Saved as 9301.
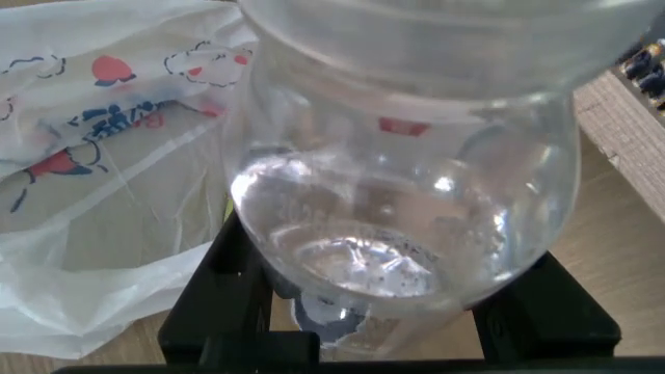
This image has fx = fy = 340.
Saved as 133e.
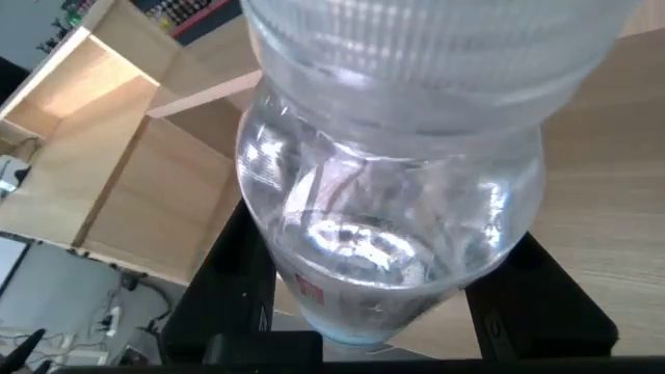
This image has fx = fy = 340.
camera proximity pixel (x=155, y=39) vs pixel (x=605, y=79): Pixel (x=605, y=79)
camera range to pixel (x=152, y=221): 78 centimetres
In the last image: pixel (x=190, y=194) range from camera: 85 centimetres
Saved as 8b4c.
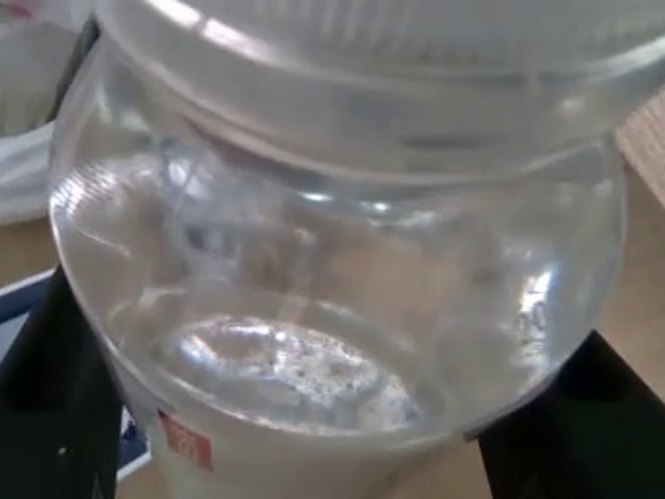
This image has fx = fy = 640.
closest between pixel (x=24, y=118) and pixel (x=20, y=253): Pixel (x=20, y=253)
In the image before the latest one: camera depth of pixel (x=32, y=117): 137 centimetres
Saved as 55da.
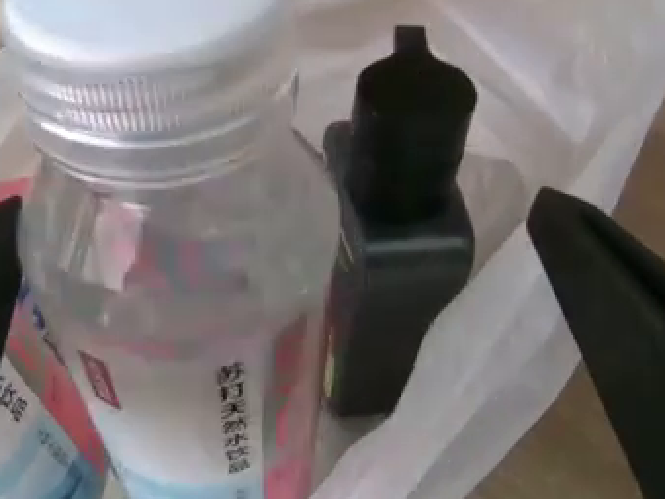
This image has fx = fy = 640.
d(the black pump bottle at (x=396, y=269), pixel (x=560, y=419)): 12 centimetres
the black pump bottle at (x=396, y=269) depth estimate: 18 centimetres
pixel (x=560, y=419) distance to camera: 25 centimetres
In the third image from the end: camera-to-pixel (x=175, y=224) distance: 82 centimetres
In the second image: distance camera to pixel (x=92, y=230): 69 centimetres
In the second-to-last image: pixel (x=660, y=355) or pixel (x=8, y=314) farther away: Pixel (x=660, y=355)
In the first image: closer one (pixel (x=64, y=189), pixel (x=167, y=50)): Pixel (x=64, y=189)
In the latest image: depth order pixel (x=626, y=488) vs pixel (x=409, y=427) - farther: Pixel (x=626, y=488)
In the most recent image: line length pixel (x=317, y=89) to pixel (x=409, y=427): 20 centimetres
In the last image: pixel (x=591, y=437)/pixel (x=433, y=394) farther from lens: Pixel (x=591, y=437)
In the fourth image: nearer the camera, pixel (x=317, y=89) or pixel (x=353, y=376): Pixel (x=353, y=376)
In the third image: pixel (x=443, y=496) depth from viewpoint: 42 centimetres
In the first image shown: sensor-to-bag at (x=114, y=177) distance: 26 centimetres
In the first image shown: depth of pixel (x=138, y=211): 26 centimetres
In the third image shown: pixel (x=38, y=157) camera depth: 28 centimetres
